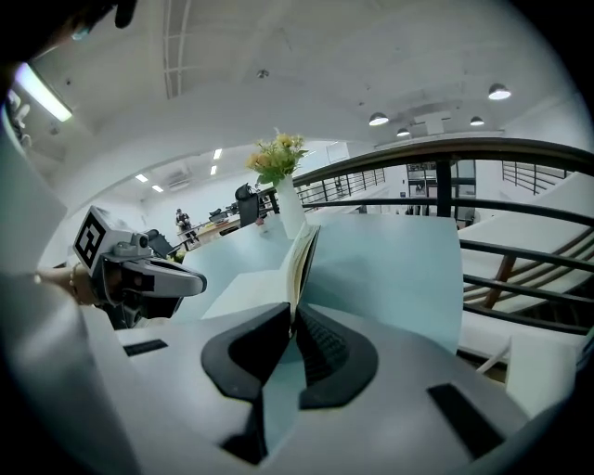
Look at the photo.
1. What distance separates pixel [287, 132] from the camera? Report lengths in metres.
2.8 metres
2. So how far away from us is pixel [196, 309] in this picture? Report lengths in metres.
0.3 metres
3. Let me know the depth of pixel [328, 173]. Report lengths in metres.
0.8 metres
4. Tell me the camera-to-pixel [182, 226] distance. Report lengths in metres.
3.5 metres
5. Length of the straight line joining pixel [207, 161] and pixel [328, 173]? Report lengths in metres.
5.2 metres
